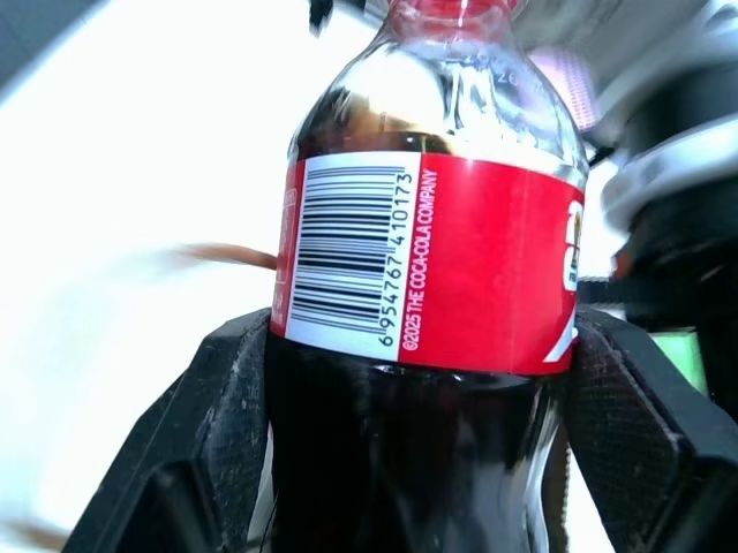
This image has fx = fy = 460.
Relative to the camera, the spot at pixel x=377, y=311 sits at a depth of 7 centimetres.
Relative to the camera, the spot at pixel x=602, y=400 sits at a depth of 7 centimetres.
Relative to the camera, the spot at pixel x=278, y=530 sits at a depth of 8 centimetres.
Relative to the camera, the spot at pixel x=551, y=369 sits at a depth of 7 centimetres.
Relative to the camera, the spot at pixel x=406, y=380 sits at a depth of 7 centimetres.
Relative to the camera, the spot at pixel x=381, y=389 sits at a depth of 7 centimetres.
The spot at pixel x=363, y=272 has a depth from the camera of 7 centimetres.
